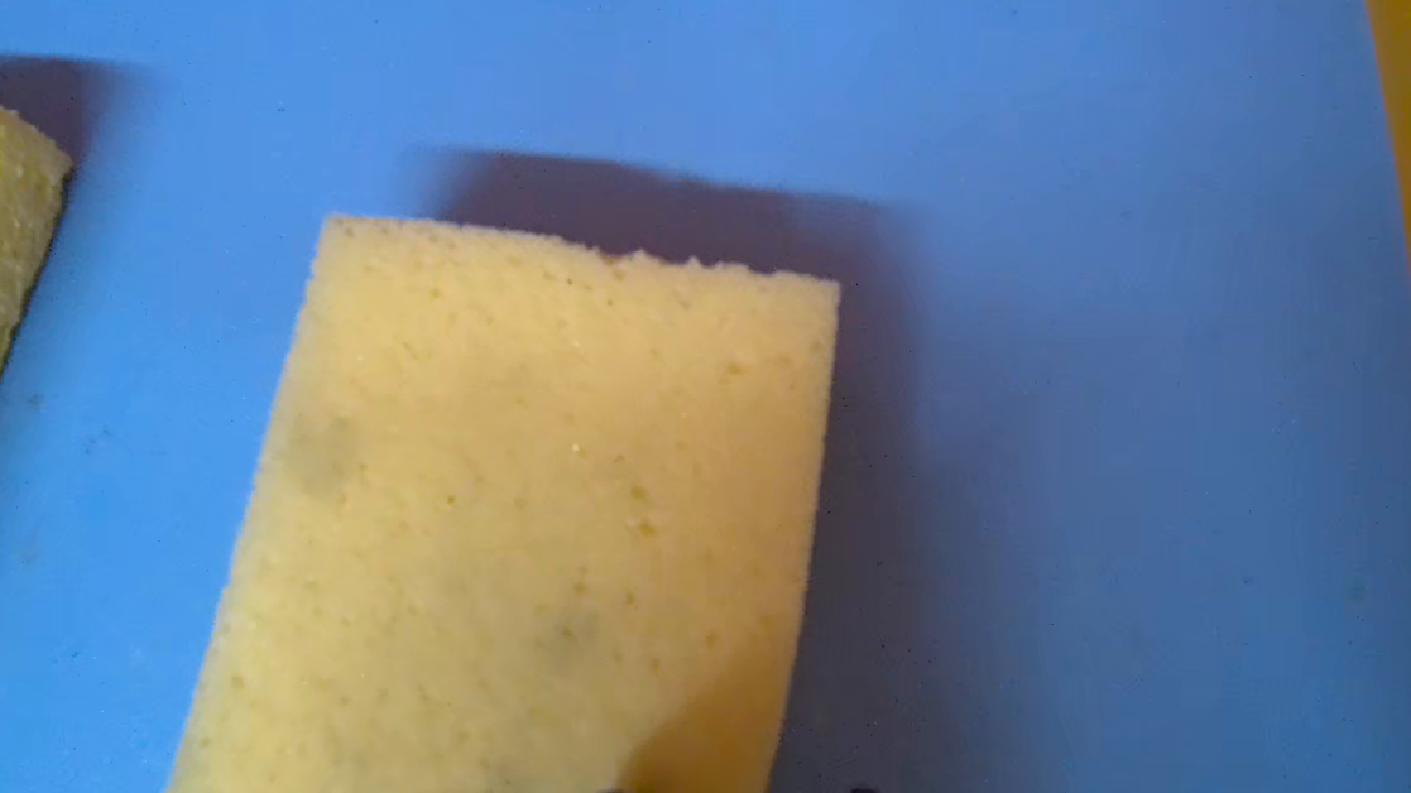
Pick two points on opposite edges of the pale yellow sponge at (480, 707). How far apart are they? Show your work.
Actual size ≈ 6.2 cm
Opposite edges: (202, 676), (775, 740)
Size in the image = √((775 - 202)² + (740 - 676)²) = 577 px
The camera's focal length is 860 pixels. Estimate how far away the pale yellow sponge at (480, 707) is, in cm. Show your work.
Distance from the camera = focal length × actual size / size in the image = 860 × 6.2 / 577 = 9.2 cm
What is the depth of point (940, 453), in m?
0.127
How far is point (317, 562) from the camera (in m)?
0.096
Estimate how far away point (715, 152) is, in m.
0.142
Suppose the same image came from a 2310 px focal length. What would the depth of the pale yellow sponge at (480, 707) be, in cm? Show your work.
Distance from the camera = focal length × actual size / size in the image = 2310 × 6.2 / 577 = 24.8 cm
